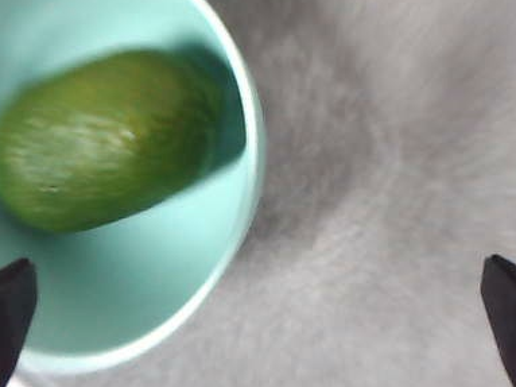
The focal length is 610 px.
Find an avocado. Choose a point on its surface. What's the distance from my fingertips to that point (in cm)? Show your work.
Where the fingertips would meet: pixel (263, 276), depth ~ 12.3 cm
Avocado: pixel (108, 139), depth ~ 17.6 cm
Forward = object depth - fingertip depth = 17.6 - 12.3 = 5.3 cm
Right of the fingertips ~ -4.5 cm
Down from the fingertips ~ -2.7 cm
Straight-line distance = sqrt(forward**2 + right**2 + down**2) = sqrt(5.3**2 + (-4.5)**2 + (-2.7)**2) = 7.5 cm
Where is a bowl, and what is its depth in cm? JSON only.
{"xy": [46, 11], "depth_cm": 20.8}
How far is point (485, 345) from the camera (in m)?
0.187
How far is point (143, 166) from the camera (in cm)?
17.8
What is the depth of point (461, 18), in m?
0.196
